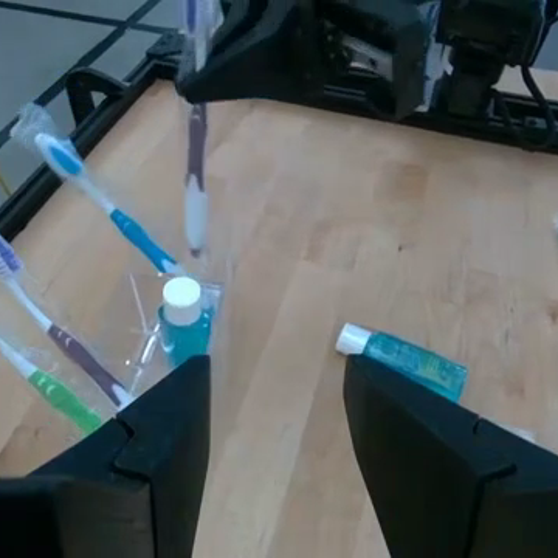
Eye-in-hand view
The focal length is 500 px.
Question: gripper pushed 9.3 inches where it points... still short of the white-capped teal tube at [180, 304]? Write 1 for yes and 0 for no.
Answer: 0

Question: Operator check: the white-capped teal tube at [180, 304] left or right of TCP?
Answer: Left

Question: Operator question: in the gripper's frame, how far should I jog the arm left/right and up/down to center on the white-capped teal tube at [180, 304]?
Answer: Left: 1.5 inches, down: 2.1 inches

